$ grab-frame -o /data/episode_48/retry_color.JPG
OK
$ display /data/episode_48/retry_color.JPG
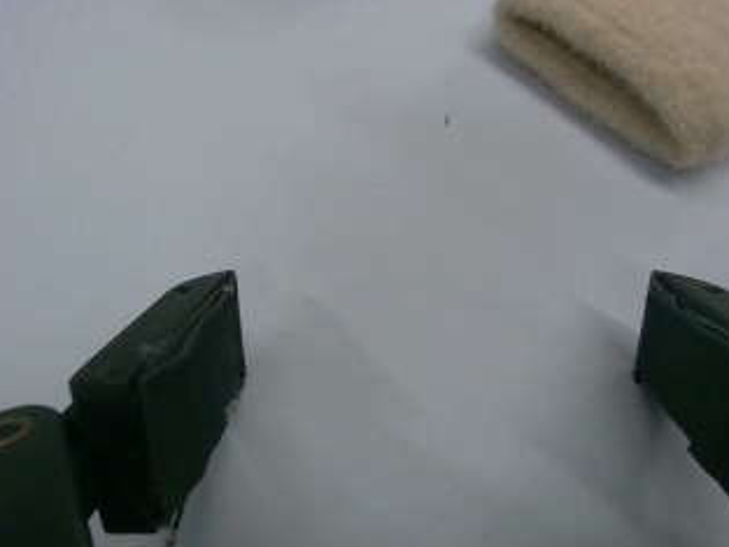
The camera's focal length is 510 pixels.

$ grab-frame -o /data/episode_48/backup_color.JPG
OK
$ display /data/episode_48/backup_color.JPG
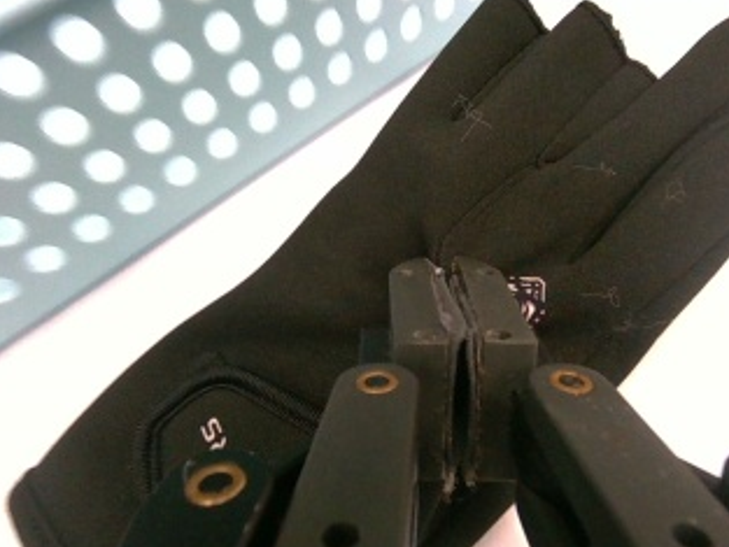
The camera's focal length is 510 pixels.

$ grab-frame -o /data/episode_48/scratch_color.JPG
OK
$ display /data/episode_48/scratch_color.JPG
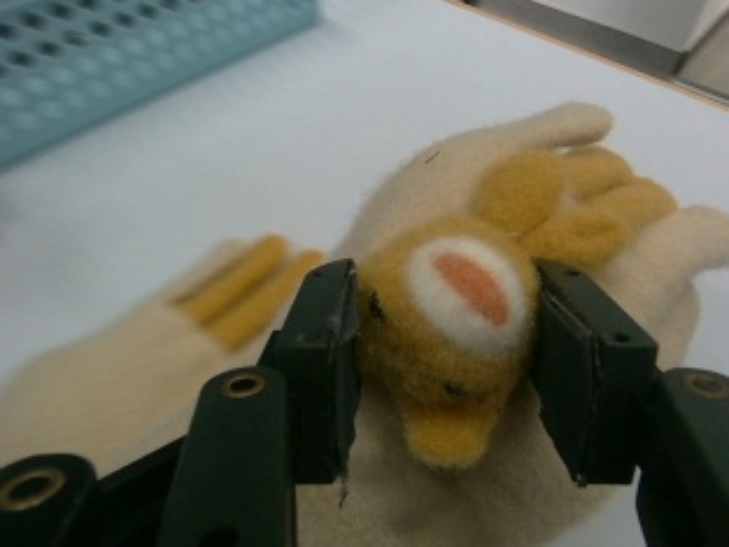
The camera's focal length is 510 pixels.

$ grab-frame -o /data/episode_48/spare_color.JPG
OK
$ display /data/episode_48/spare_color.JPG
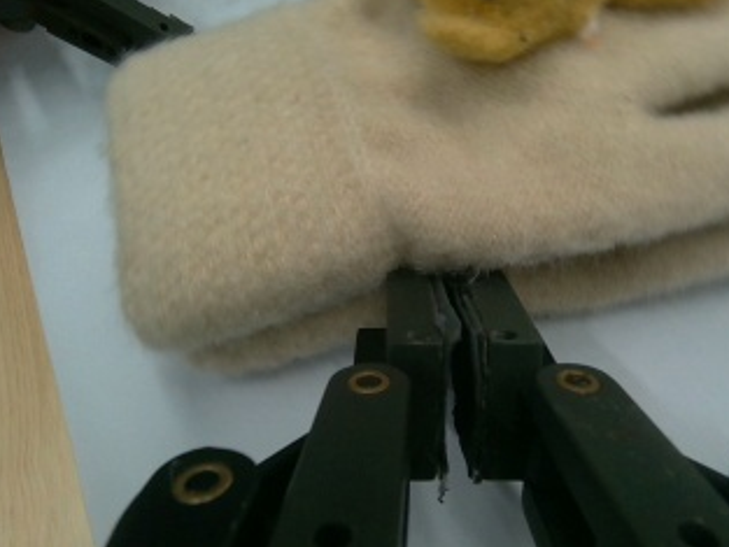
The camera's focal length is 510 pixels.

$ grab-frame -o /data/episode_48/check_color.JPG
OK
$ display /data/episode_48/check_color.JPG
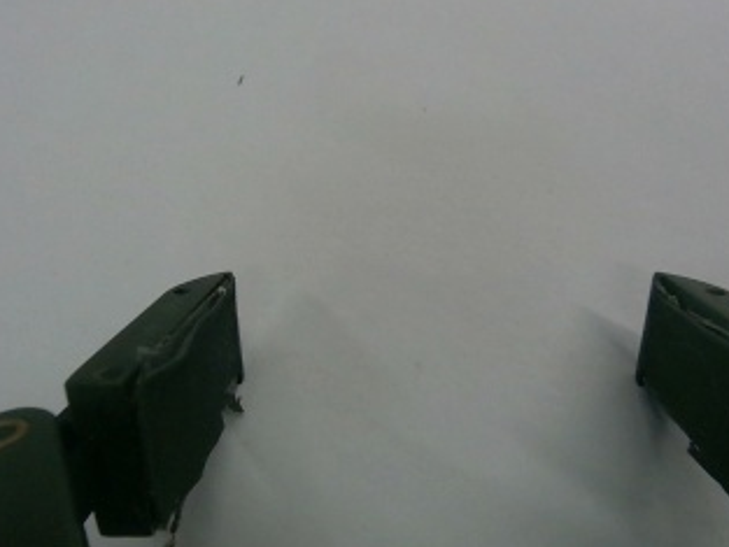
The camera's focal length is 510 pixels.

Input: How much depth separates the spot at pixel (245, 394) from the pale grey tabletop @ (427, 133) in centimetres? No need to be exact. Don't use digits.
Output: three centimetres
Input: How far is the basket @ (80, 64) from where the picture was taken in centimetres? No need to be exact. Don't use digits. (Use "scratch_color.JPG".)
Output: thirty centimetres
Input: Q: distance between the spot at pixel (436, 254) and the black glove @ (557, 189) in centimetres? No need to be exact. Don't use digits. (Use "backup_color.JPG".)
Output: four centimetres
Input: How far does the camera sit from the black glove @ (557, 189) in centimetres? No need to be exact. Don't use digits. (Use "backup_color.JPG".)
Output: thirteen centimetres
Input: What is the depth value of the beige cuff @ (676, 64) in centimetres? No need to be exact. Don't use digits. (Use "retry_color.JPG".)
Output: eleven centimetres
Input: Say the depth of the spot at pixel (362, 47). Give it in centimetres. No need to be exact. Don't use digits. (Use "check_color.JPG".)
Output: fifteen centimetres
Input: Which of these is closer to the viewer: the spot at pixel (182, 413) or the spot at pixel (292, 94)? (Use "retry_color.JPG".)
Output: the spot at pixel (182, 413)
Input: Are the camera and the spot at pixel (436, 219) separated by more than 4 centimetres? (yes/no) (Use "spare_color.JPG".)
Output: yes
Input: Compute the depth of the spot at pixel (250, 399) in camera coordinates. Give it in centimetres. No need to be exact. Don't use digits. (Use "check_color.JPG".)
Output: ten centimetres
